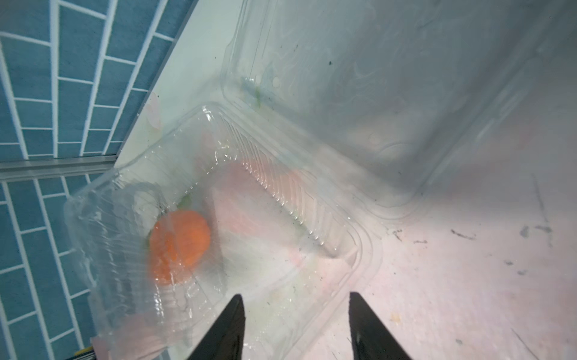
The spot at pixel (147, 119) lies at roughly 35.5 cm from the camera.
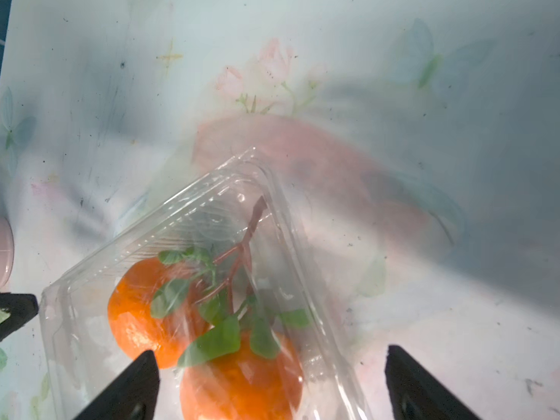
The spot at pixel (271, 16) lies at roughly 18.5 cm from the camera.
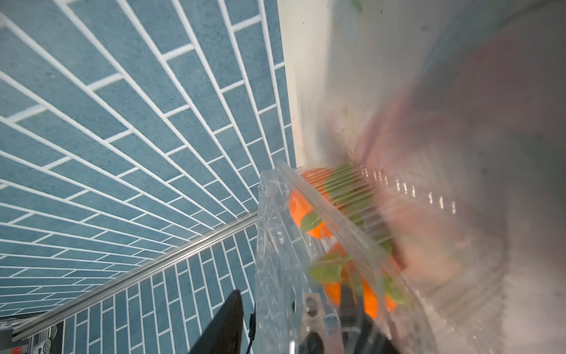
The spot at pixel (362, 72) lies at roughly 11.7 cm from the camera.
